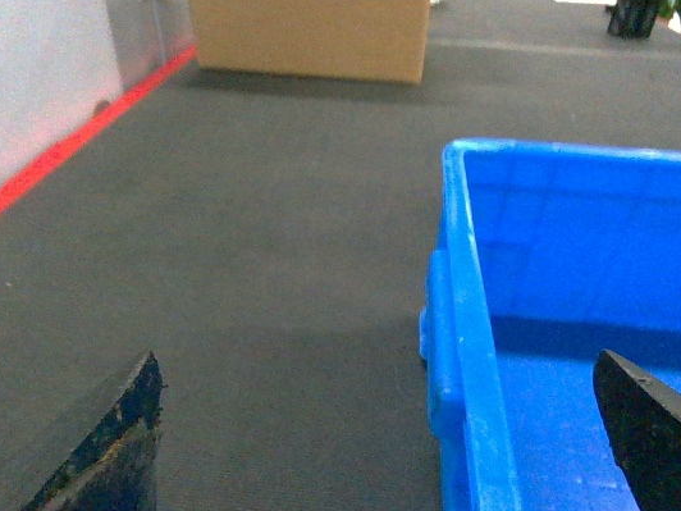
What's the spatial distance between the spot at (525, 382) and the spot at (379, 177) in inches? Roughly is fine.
15
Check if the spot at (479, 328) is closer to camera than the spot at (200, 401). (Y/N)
Y.
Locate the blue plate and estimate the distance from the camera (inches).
Can't see any blue plate.
